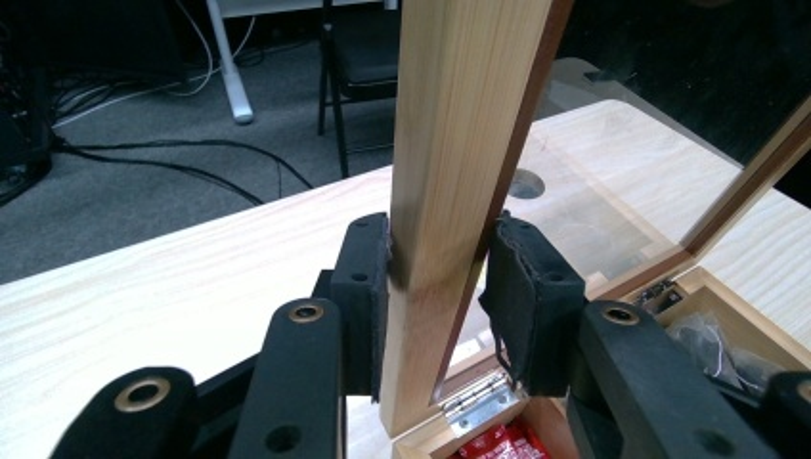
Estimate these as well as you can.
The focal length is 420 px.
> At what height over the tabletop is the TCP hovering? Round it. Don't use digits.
Seven inches
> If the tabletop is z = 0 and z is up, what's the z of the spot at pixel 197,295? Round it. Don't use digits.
Zero inches
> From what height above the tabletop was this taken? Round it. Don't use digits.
Eleven inches
